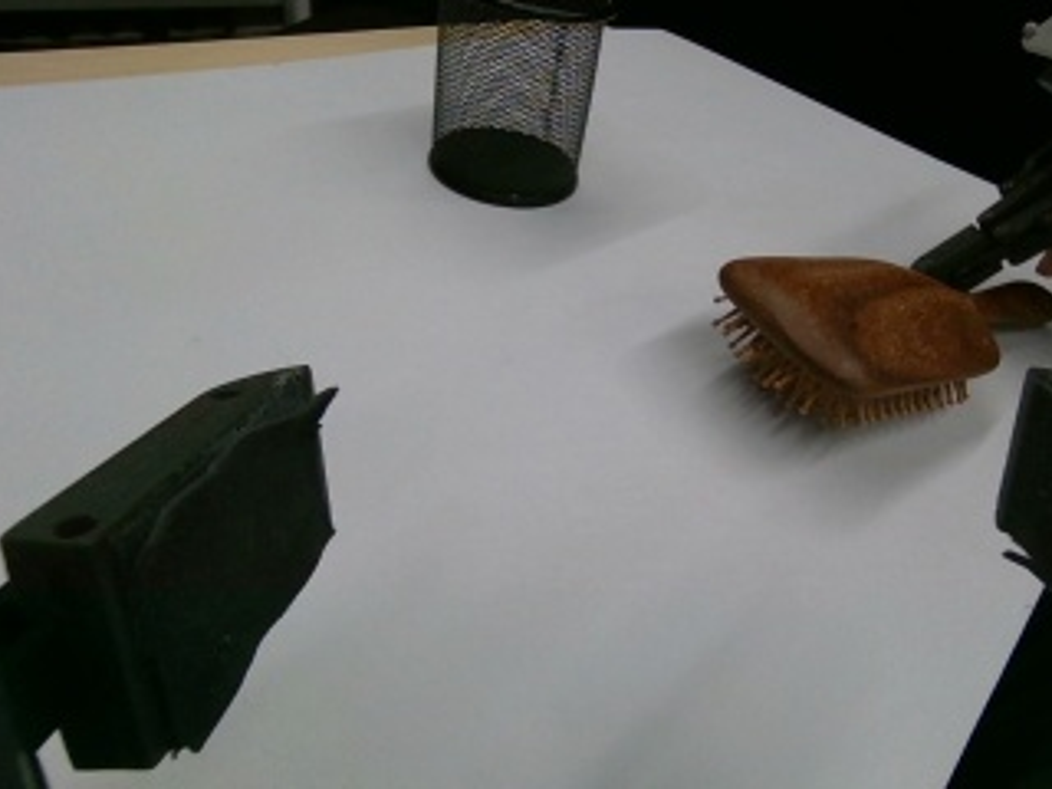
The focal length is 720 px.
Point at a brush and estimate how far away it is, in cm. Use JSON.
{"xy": [856, 336], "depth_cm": 27.3}
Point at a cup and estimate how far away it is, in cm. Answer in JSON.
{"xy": [517, 44], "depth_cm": 32.2}
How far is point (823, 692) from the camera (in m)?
0.206
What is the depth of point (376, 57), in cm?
48.9
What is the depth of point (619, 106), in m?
0.520
